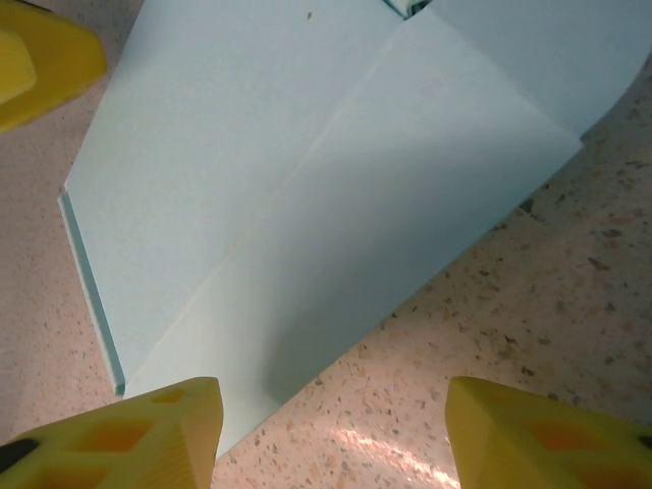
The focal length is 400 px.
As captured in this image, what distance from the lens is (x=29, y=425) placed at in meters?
0.319

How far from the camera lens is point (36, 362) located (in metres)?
0.314

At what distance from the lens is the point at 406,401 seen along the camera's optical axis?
0.118 m

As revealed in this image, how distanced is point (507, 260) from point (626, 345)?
31mm

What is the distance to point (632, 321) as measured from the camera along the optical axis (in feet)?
0.283

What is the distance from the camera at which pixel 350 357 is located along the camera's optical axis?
5.16 inches

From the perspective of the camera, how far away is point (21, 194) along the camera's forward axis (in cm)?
35.1

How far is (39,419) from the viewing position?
305 millimetres

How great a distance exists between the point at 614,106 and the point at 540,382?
0.067 meters

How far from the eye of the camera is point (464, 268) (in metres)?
0.109

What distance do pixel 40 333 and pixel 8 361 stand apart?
0.284 ft

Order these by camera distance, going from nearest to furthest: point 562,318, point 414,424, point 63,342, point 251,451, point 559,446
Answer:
point 559,446
point 562,318
point 414,424
point 251,451
point 63,342

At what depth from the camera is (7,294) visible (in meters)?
0.367

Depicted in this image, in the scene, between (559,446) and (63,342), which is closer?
(559,446)

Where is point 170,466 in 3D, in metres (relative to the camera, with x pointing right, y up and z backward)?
(-0.027, -0.037, -0.067)

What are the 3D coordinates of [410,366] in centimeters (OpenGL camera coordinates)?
(2.4, -3.5, -11.8)

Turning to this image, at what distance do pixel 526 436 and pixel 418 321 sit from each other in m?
0.054

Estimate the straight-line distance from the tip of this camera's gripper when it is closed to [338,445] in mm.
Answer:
50

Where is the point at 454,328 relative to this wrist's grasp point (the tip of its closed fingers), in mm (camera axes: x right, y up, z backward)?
(34, 13, -17)

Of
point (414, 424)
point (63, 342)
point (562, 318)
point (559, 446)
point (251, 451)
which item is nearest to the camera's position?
point (559, 446)

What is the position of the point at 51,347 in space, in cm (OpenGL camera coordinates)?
(-20.6, -7.4, -29.5)

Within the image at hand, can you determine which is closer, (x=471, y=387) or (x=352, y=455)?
(x=471, y=387)

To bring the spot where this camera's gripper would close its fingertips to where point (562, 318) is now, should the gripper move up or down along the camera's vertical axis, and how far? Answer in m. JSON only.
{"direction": "up", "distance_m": 0.018}

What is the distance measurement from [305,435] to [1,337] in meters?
0.380

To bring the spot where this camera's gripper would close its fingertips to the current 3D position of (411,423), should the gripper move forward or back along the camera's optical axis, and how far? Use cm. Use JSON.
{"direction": "forward", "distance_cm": 2.4}

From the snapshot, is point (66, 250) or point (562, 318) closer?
point (562, 318)

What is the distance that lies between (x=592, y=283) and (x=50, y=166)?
0.361 metres
